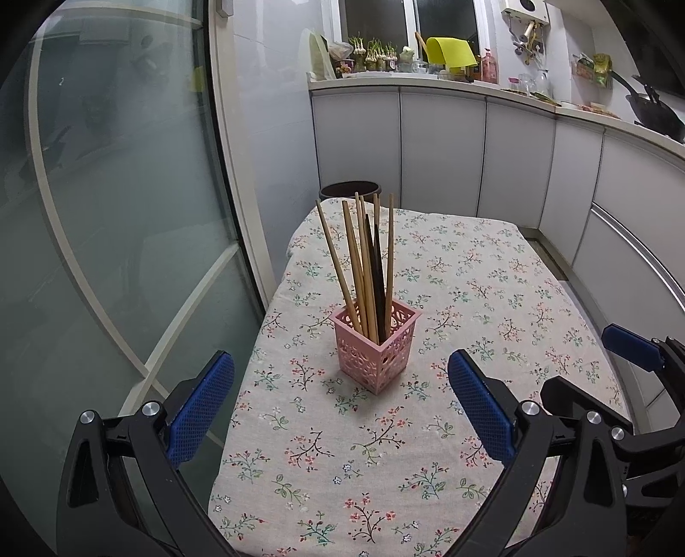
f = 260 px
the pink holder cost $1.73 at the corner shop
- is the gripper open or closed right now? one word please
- open
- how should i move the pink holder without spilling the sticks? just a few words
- keep it upright, grip gently
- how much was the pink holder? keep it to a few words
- $1.73
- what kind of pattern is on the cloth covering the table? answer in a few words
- small flowers and leafy branches
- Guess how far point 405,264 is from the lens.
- 54.5 cm.
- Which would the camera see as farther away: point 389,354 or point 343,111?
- Point 343,111.
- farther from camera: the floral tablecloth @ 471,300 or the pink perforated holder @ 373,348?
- The floral tablecloth.
